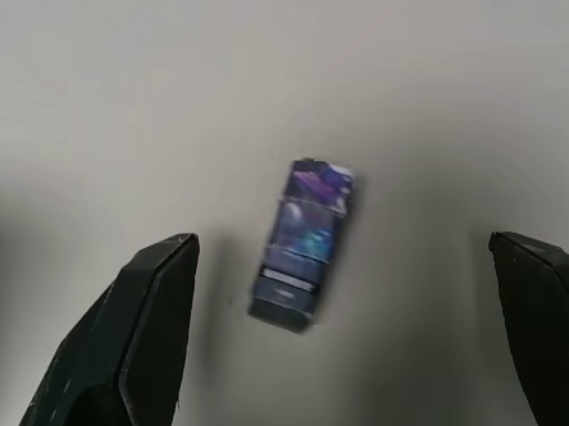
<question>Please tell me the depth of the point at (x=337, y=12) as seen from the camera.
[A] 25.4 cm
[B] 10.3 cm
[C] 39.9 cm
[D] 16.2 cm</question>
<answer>[D] 16.2 cm</answer>
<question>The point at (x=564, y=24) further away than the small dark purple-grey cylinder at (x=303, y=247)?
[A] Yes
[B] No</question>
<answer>[A] Yes</answer>
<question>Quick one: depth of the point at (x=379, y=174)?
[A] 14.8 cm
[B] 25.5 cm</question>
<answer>[A] 14.8 cm</answer>
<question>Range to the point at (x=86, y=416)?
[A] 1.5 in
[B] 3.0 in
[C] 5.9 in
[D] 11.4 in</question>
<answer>[B] 3.0 in</answer>
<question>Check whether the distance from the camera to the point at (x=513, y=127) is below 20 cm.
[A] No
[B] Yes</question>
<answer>[B] Yes</answer>
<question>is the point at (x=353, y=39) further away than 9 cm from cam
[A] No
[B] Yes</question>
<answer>[B] Yes</answer>
